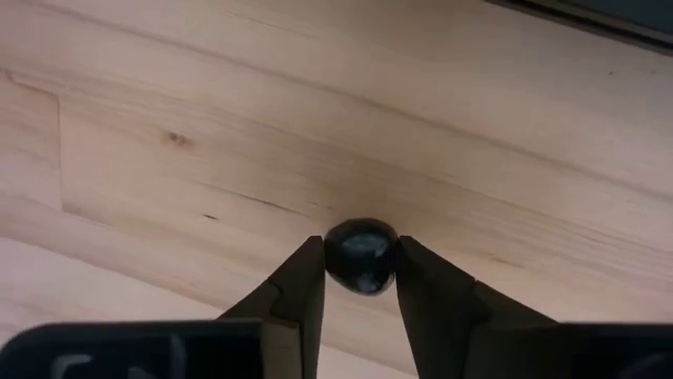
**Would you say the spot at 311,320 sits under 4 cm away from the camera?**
no

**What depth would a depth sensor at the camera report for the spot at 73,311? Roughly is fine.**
approx. 16 cm

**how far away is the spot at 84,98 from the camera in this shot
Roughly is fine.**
approx. 13 cm

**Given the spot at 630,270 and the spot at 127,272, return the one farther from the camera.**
the spot at 127,272

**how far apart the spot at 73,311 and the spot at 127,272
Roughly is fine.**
approx. 4 cm

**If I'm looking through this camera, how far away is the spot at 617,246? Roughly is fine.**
approx. 12 cm

